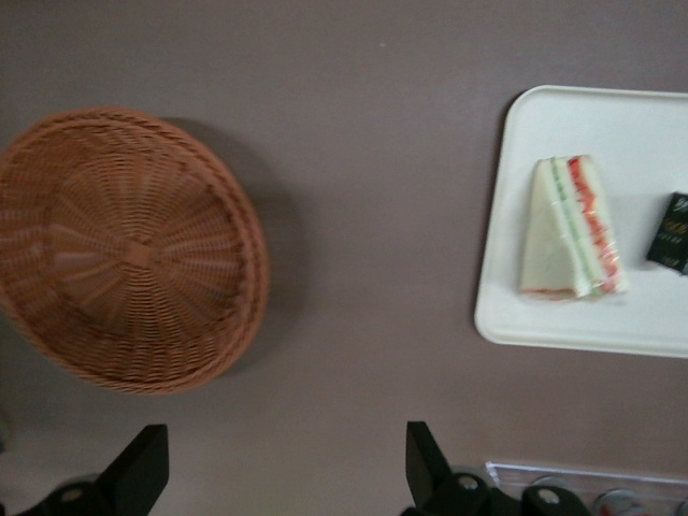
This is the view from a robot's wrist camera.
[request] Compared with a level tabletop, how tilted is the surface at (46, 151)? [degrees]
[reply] 57
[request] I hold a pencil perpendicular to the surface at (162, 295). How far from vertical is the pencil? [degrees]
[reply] 4
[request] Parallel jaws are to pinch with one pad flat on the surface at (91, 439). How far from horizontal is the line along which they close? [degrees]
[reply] 90
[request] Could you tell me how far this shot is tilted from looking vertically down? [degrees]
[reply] 15
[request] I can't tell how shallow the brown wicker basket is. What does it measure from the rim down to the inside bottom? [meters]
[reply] 0.045
